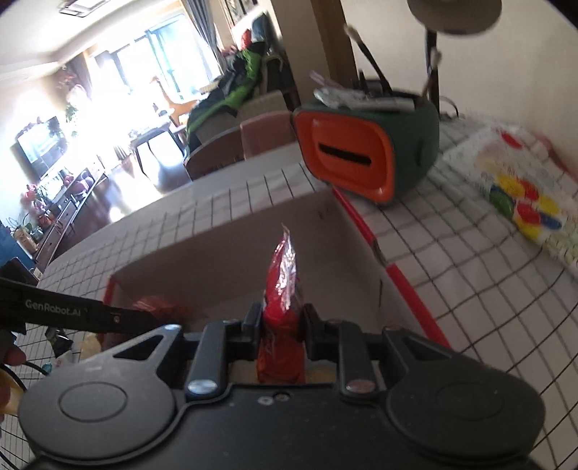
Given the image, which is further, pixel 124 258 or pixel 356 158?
pixel 124 258

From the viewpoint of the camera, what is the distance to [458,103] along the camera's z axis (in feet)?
1.771

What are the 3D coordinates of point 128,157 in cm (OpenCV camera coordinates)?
(-272.2, -155.2, 397.0)

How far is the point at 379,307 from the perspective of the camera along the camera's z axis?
0.785 feet

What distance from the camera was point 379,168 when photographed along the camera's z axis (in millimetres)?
329

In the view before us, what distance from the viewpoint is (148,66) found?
11.264ft

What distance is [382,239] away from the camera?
34.2 centimetres

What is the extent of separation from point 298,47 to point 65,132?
3.844 meters

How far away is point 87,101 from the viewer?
314.1 centimetres

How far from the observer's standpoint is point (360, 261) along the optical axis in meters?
0.260

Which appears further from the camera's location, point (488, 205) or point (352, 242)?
point (488, 205)

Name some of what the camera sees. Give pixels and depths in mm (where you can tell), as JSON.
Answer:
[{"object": "red snack bag", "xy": [283, 274]}, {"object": "box", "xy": [253, 238], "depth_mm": 291}]

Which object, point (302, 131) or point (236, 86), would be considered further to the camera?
point (236, 86)

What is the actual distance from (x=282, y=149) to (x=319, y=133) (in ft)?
0.839

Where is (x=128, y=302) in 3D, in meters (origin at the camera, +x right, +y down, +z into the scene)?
(-0.192, 0.069, 0.289)

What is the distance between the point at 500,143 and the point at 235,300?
52.2 cm

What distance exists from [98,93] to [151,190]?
2.638 metres

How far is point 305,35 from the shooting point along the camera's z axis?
1571 millimetres
